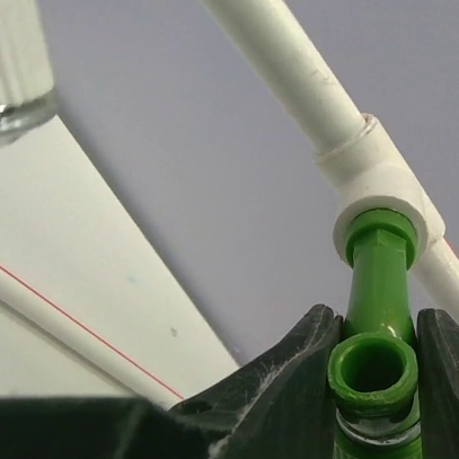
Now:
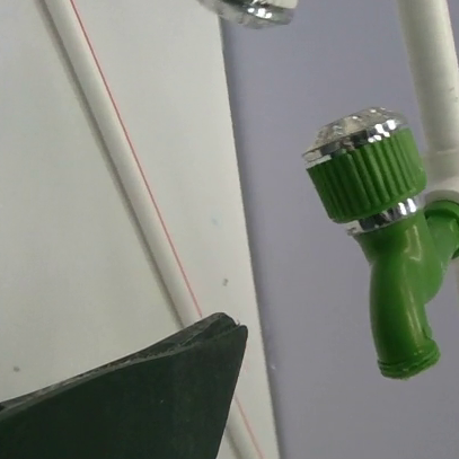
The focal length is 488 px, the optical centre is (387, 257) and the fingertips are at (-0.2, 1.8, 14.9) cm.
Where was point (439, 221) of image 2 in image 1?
[364, 245]
